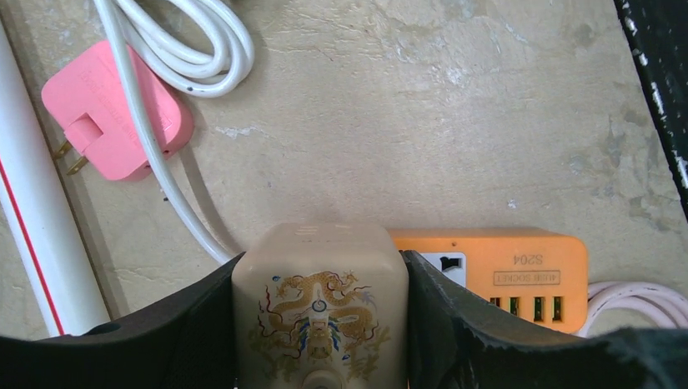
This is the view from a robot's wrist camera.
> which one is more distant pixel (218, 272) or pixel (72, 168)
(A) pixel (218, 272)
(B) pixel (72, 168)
(B) pixel (72, 168)
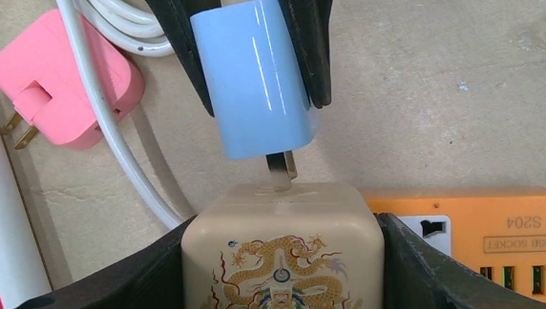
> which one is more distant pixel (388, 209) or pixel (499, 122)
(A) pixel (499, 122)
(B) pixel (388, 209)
(A) pixel (499, 122)
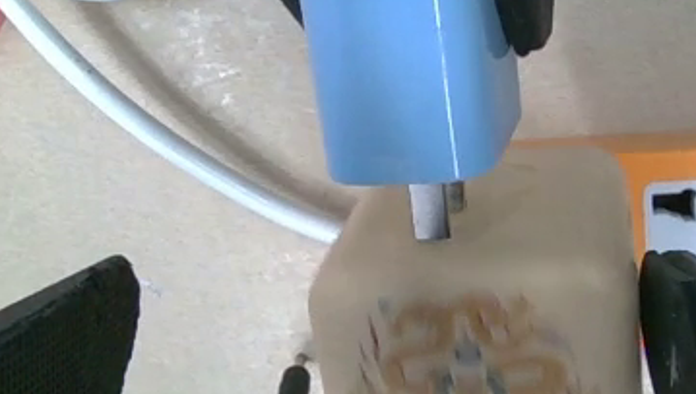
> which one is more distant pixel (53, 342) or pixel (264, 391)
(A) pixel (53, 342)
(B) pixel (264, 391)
(B) pixel (264, 391)
